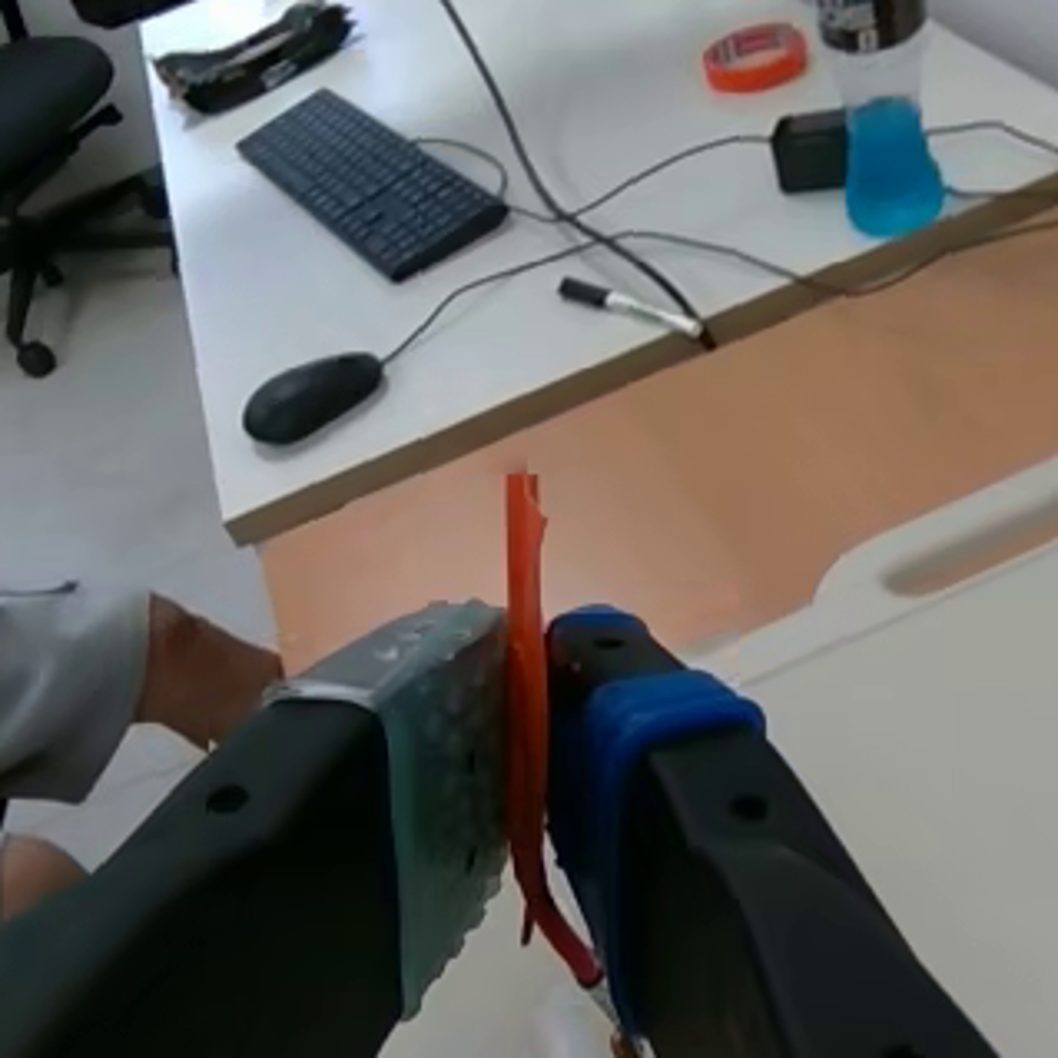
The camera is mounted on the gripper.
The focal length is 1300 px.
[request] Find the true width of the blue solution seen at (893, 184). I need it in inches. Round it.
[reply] Roughly 2 in
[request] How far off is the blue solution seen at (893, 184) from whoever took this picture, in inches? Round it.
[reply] Roughly 35 in
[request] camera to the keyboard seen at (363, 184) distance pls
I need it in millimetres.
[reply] Roughly 1143 mm
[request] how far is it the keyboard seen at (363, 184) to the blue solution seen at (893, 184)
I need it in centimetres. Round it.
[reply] Roughly 50 cm
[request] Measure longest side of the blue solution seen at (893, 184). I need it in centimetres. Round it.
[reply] Roughly 9 cm
